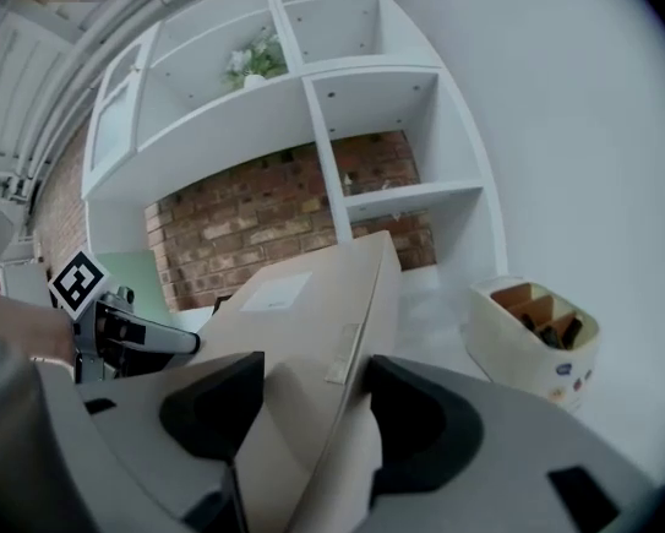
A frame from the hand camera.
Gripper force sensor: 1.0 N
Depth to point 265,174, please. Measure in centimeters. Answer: 54.7
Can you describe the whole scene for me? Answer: A gripper holds a light brown cardboard box in front of a white shelving unit, with red-brown brick showing through its open back. A plant with white flowers sits on an upper shelf, and a cream container with divided compartments stands to the right. On the left, part of someone's arm is visible next to another black and grey device carrying a square marker.
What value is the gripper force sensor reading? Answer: The gripper force sensor reads 1.0 N.
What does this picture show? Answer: A gripper with black-tipped fingers is holding a cardboard box in front of white shelving and a brick wall.
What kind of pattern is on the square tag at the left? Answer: It has a black and white blocky pattern, like a coded marker.
